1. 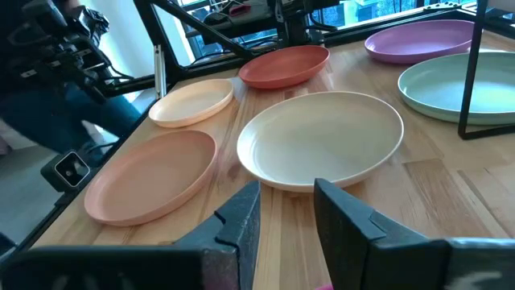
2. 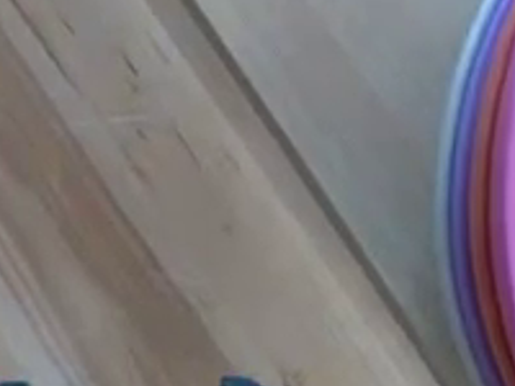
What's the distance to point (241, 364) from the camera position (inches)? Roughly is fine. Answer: 15 in
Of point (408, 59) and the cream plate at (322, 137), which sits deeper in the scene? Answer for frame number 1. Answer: point (408, 59)
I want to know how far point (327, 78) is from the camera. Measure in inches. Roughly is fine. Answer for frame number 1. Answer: 20 in
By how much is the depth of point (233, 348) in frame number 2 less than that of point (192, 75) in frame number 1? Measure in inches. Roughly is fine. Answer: 14 in
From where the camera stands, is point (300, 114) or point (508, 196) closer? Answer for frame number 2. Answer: point (508, 196)
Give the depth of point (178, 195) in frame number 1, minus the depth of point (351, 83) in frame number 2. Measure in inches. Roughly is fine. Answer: 3 in
